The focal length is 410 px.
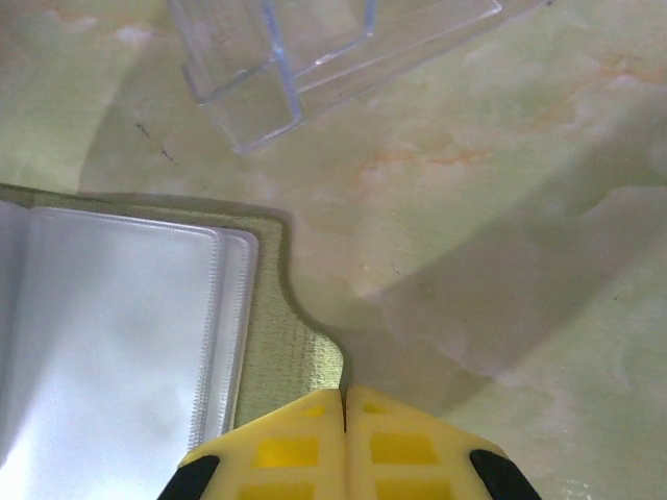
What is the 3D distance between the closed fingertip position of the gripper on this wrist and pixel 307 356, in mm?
24

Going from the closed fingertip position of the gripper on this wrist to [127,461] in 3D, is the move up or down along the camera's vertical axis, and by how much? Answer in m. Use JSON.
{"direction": "down", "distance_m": 0.026}

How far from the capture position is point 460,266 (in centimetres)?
10.7

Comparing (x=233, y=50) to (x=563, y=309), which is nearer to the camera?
(x=563, y=309)

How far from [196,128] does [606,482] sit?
0.146 meters

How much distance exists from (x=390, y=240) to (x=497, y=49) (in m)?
0.059

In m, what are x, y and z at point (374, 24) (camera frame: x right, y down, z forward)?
(0.011, -0.065, 0.115)

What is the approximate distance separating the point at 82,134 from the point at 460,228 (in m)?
0.123

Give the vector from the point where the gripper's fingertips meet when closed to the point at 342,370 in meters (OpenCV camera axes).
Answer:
(0.000, -0.004, 0.019)

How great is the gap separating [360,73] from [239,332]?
0.082m

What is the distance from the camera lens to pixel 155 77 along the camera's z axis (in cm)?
12.8

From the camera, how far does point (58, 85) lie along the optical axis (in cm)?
13.5

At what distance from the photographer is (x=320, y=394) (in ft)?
0.284

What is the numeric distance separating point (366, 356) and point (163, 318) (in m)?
0.062

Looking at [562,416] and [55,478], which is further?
[55,478]

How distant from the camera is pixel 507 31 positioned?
4.24 inches

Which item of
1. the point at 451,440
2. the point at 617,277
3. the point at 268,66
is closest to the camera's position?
the point at 451,440

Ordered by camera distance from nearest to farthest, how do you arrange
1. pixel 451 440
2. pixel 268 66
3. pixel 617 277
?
pixel 451 440 < pixel 617 277 < pixel 268 66

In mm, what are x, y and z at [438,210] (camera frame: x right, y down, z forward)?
(27, -11, 109)

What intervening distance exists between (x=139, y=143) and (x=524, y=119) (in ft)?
0.375

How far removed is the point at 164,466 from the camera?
0.117 meters

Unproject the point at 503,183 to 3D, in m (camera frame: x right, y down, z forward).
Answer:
(0.044, -0.018, 0.106)

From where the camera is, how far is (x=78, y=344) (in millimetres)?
124

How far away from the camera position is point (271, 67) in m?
0.120

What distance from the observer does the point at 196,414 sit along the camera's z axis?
0.118 meters

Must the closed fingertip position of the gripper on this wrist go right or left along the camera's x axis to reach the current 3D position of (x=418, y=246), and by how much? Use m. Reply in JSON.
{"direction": "right", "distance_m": 0.020}

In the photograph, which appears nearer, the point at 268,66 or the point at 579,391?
the point at 579,391
